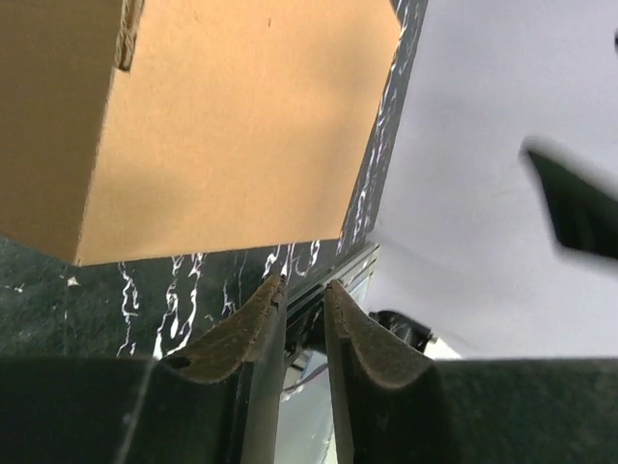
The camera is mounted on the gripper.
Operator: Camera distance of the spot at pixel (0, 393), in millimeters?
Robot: It's roughly 32 mm from the lens.
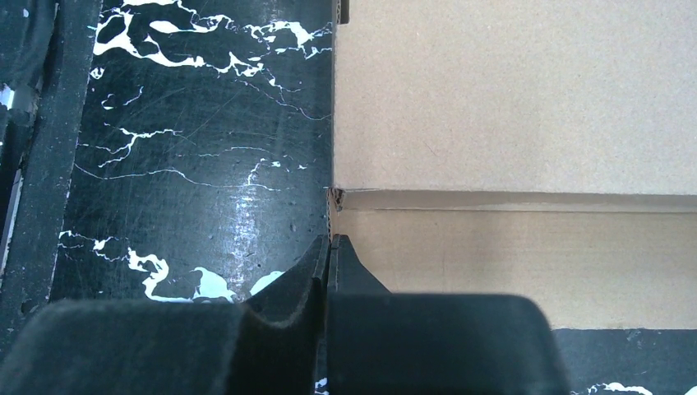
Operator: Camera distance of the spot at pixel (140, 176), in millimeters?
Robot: It's roughly 182 mm from the lens.
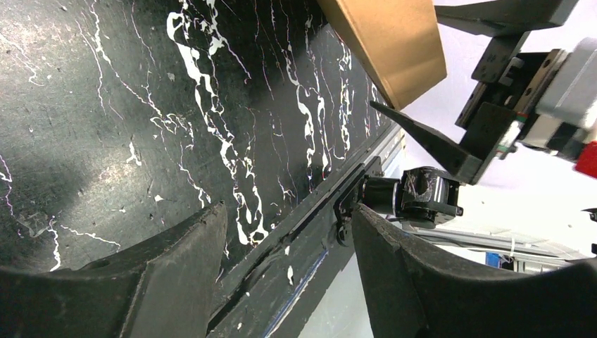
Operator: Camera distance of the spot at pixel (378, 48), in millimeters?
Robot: It's roughly 239 mm from the lens.
